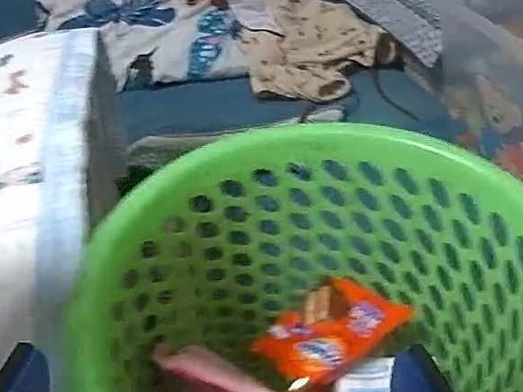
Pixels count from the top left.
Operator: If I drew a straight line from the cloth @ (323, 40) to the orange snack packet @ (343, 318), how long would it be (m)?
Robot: 0.784 metres
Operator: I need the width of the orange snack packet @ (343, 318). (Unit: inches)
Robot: 3.0 inches
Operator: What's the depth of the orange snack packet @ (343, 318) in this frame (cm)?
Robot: 34.2 centimetres
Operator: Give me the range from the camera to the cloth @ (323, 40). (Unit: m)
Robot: 1.015 metres
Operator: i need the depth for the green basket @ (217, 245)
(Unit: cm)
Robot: 36.2 centimetres
